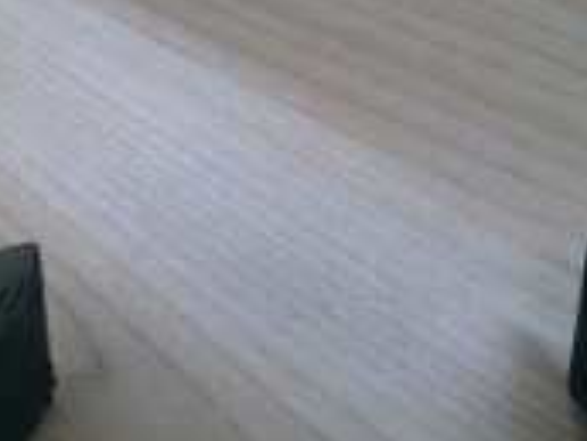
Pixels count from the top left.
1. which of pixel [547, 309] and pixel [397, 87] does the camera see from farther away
pixel [397, 87]
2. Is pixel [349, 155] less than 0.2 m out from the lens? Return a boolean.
true
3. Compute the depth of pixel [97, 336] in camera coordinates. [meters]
0.110
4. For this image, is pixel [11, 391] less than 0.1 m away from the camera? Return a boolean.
true
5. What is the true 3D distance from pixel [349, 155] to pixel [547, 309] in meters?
0.040
